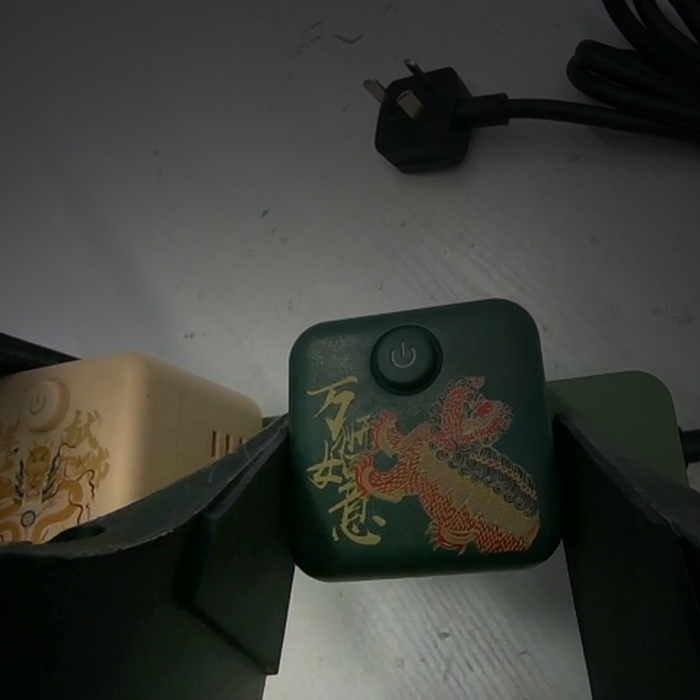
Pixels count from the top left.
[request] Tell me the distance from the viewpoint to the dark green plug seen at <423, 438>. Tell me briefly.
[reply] Approximately 11.5cm.
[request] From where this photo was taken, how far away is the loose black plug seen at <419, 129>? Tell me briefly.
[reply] Roughly 22.2cm.
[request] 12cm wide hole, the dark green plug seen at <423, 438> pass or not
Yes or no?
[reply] Yes.
